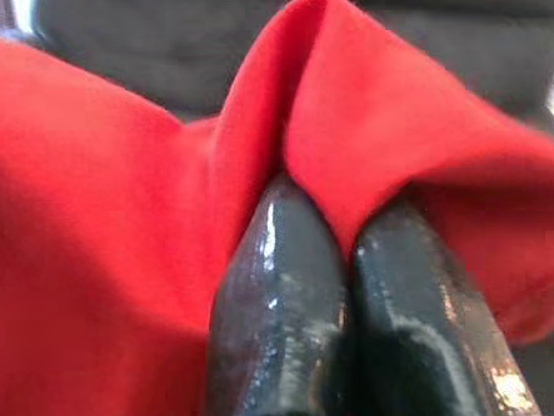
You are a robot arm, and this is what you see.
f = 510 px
In this image, the depth of point [175, 315] is roughly 0.074 metres.
Of point [365, 35] and point [419, 239], the one farther from the camera is point [365, 35].
The camera is separated from point [488, 223] by 0.084 metres.
Relative to the camera, point [308, 89] sits at a depth of 0.082 metres.
The depth of point [250, 120] is 0.083 metres.
From point [488, 223] to point [310, 188] it is 0.032 metres.
